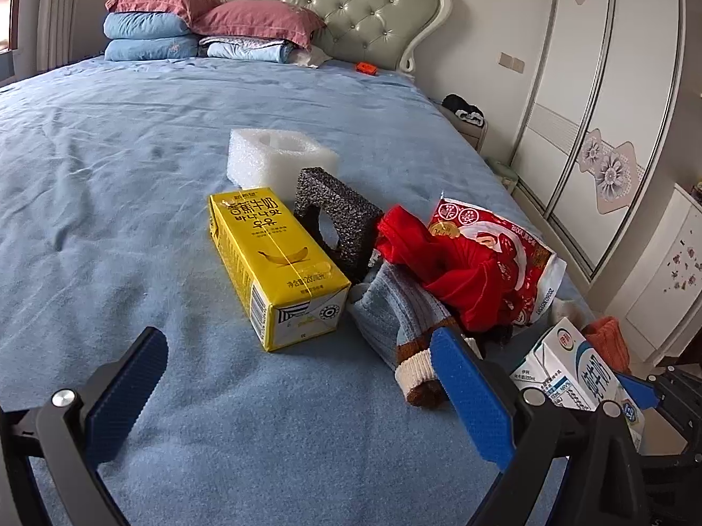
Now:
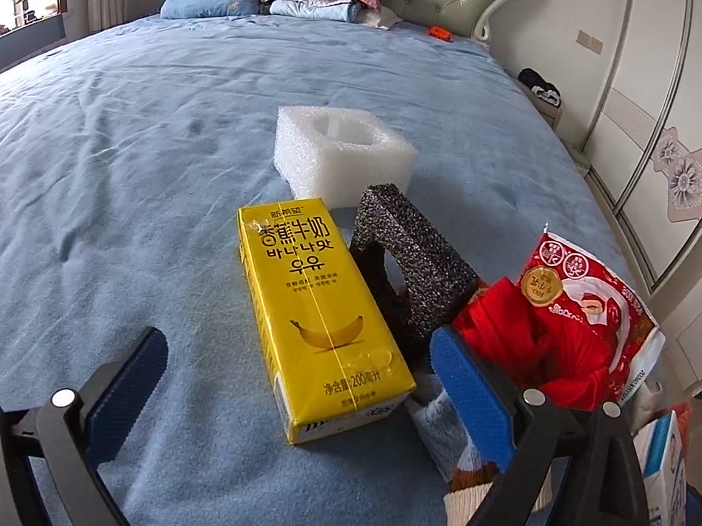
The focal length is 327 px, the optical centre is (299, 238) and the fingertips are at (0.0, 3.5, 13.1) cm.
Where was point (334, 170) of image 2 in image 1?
[276, 173]
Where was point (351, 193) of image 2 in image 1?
[290, 188]
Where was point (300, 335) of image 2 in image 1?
[266, 258]
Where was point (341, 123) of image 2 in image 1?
[280, 139]
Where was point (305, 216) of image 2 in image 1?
[259, 197]
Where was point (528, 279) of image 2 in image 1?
[432, 230]
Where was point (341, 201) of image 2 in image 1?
[284, 195]
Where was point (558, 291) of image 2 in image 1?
[456, 234]
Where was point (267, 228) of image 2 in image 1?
[232, 205]
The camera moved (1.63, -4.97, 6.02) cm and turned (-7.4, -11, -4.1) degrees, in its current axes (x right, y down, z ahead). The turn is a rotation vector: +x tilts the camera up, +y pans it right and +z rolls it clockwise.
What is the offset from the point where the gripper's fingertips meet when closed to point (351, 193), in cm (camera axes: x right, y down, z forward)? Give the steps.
Same point in image 1: (290, 188)
Lens distortion: small
Without the rotation = (290, 188) rotated by (7.4, 11, 4.1) degrees = (359, 144)
Parallax in y = 144 - 193 = -49 px
Pixels from centre = 144 - 238 = -94 px
Depth = (focal length * move down - pixels from centre * move ahead) / parallax = (327 * (-4.97) - (-94) * 6.02) / (-49) = (-1625.19 - (-565.88)) / (-49) = -1059.31 / (-49) = 21.6 cm
Right of the camera = (x - centre x) * depth / focal length = (351 - 299) * 21.6 / 327 = 3.4 cm
Down from the camera = (y - centre y) * depth / focal length = (193 - 238) * 21.6 / 327 = -3.0 cm
Offset = (right, down, depth) - fingertips = (3.4, -3.0, 21.6) - (0.0, 3.5, 13.1) = (3.4, -6.5, 8.5) cm
Between the fingers? no
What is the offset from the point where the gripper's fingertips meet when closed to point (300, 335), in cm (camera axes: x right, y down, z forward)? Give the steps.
Same point in image 1: (266, 258)
Lens distortion: small
Without the rotation = (266, 258) rotated by (7.4, 11, 4.1) degrees = (329, 215)
Parallax in y = 215 - 335 = -120 px
Pixels from centre = 215 - 238 = -23 px
Depth = (focal length * move down - pixels from centre * move ahead) / parallax = (327 * (-4.97) - (-23) * 6.02) / (-120) = (-1625.19 - (-138.46)) / (-120) = -1486.73 / (-120) = 12.4 cm
Right of the camera = (x - centre x) * depth / focal length = (300 - 299) * 12.4 / 327 = 0.0 cm
Down from the camera = (y - centre y) * depth / focal length = (335 - 238) * 12.4 / 327 = 3.7 cm
Offset = (right, down, depth) - fingertips = (0.0, 3.7, 12.4) - (0.0, 3.5, 13.1) = (0.0, 0.2, -0.7) cm
Between the fingers? yes
